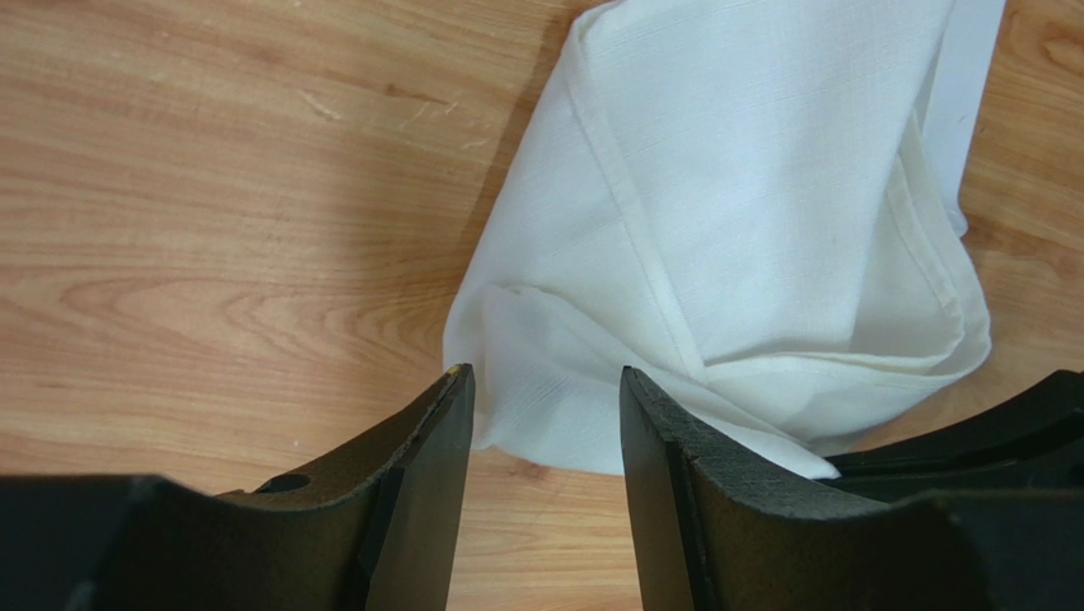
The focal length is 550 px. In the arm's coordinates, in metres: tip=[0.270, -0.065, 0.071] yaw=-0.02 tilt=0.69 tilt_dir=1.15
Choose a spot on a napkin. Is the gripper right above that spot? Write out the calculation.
Napkin: at (751, 229)
Where the gripper would land: (508, 333)
Error right in the image ≈ 0.109 m
Error up in the image ≈ 0.032 m
Image right, in the arm's axes = (cos(yaw), sin(yaw)) = (cos(-0.02), sin(-0.02)) = (1.000, -0.020)
Image up, in the arm's axes = (-sin(yaw), cos(yaw)) = (0.020, 1.000)
Move = error right × image right + error up × image up = 0.109 × (1.000, -0.020) + 0.032 × (0.020, 1.000) = (0.110, 0.030) m
Target = tip + move = (0.270, -0.065) + (0.110, 0.030) = (0.380, -0.035) m
Length of the move = √(0.110² + 0.030²) = 0.114 m
Lined up (within 0.02 m)? 0.114 ≥ 0.02, so no
